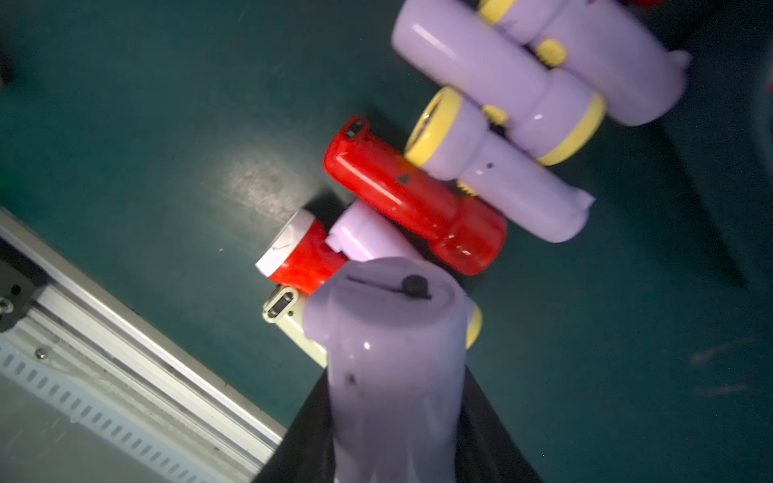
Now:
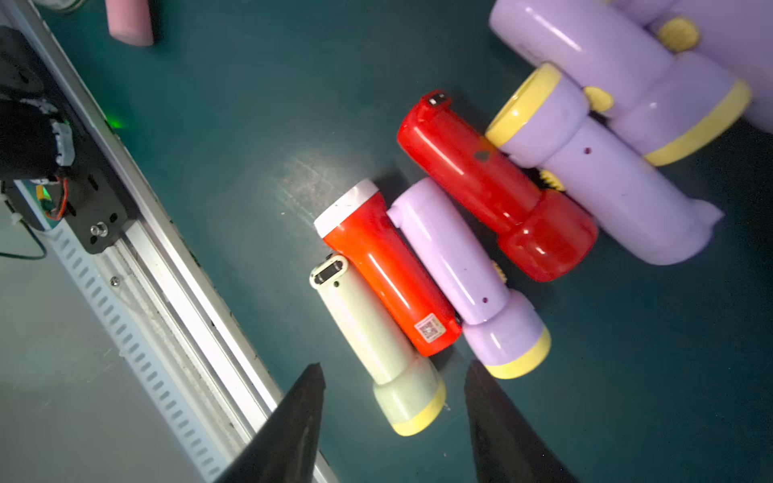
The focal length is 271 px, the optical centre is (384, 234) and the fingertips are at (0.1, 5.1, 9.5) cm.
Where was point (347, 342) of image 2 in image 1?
[312, 359]
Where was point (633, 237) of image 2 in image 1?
[535, 224]
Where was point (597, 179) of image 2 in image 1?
[502, 186]
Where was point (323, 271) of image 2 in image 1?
[274, 306]
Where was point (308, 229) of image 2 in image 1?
[251, 260]
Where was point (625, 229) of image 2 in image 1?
[528, 219]
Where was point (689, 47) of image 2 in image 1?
[560, 63]
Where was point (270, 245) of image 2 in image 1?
[215, 282]
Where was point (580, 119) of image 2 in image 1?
[481, 138]
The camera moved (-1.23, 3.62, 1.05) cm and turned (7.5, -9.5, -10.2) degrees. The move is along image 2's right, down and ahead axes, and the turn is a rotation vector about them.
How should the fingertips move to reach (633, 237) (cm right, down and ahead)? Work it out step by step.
In image 1: (535, 224)
Lens distortion: small
With the camera's turn undone = (535, 224) rotated by (-7.5, 9.5, 10.2) degrees = (598, 295)
Disparity in y = 295 - 237 = 58 px
Pixels from centre = 295 - 234 = 61 px
Depth = (focal length * move down - pixels from centre * move ahead) / disparity = (271 * 3.62 - 61 * 1.05) / 58 = (981.02 - 64.05) / 58 = 916.97 / 58 = 15.8 cm
Right of the camera = (x - centre x) * depth / focal length = (633 - 384) * 15.8 / 271 = 14.5 cm
Down from the camera = (y - centre y) * depth / focal length = (237 - 234) * 15.8 / 271 = 0.2 cm
From the fingertips = (right, down, depth) - fingertips = (14.5, 0.2, 15.8) - (0.1, 5.1, 9.5) = (14.4, -4.9, 6.3) cm
If I closed now, would that point be between the fingertips? no
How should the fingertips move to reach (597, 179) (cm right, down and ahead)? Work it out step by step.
In image 1: (502, 186)
Lens distortion: small
With the camera's turn undone = (502, 186) rotated by (-7.5, 9.5, 10.2) degrees = (563, 247)
Disparity in y = 247 - 179 = 68 px
Pixels from centre = 247 - 234 = 13 px
Depth = (focal length * move down - pixels from centre * move ahead) / disparity = (271 * 3.62 - 13 * 1.05) / 68 = (981.02 - 13.65) / 68 = 967.37 / 68 = 14.2 cm
Right of the camera ~ 11.2 cm
Down from the camera ~ -2.7 cm
From the fingertips = (right, down, depth) - fingertips = (11.2, -2.7, 14.2) - (0.1, 5.1, 9.5) = (11.1, -7.8, 4.7) cm
If I closed now, would that point be between the fingertips? no
